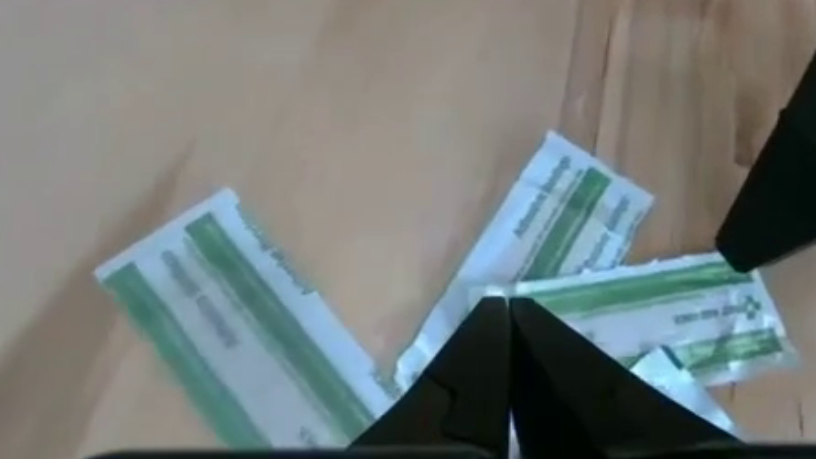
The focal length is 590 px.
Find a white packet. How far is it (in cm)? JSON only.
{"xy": [269, 362], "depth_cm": 12.6}
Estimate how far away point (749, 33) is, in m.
0.204
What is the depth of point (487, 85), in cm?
17.3
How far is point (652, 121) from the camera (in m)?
0.178
